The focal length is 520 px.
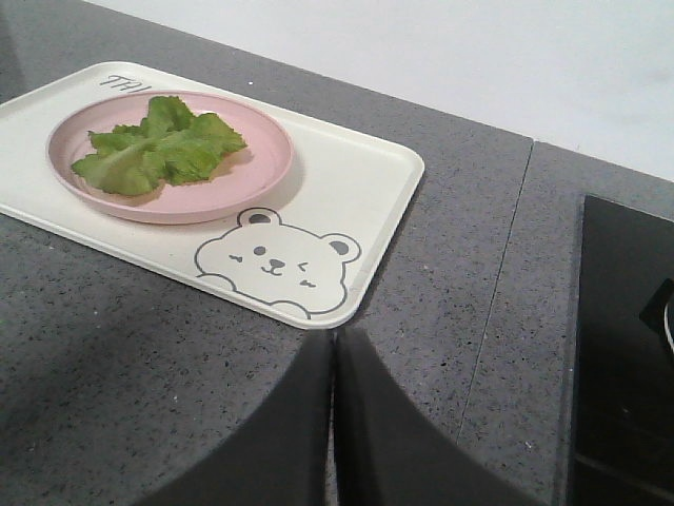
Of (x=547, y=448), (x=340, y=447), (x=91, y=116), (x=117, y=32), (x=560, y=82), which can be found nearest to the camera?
(x=340, y=447)

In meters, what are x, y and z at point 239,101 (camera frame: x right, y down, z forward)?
(-0.093, -0.131, 0.515)

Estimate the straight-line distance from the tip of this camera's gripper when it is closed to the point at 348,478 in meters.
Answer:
0.040

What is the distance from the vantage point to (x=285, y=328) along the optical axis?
34.5 cm

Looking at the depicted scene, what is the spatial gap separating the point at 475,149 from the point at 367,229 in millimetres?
222

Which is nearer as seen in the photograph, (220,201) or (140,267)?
(140,267)

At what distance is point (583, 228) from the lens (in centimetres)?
48.9

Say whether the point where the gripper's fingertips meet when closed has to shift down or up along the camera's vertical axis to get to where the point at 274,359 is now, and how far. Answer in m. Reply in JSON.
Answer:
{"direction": "down", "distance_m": 0.048}

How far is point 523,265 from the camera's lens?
1.442ft

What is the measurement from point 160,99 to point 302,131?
14.4cm

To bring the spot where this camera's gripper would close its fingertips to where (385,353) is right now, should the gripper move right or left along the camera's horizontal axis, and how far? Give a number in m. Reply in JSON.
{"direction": "right", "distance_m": 0.034}

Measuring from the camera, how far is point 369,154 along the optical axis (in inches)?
21.14

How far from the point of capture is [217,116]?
0.506m

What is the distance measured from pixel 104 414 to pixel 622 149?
589mm

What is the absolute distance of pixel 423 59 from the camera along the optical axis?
0.631m

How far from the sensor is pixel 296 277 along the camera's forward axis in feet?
1.248

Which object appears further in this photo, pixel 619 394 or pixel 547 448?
pixel 619 394

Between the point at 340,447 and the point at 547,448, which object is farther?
the point at 547,448

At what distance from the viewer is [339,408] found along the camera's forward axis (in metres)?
0.094

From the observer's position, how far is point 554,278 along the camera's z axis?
0.431 metres

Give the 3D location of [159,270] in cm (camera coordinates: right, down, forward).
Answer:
(-11.9, 2.5, 35.7)

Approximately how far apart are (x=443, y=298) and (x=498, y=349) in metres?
0.054

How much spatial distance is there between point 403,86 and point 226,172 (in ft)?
0.983

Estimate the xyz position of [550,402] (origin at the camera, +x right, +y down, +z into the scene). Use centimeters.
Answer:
(13.7, 10.7, 33.3)

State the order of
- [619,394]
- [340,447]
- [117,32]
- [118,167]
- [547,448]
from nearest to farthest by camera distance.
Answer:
1. [340,447]
2. [547,448]
3. [619,394]
4. [118,167]
5. [117,32]

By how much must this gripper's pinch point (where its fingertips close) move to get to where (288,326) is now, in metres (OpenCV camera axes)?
(-0.030, 0.031, 0.226)

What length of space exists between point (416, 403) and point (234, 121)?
1.065 ft
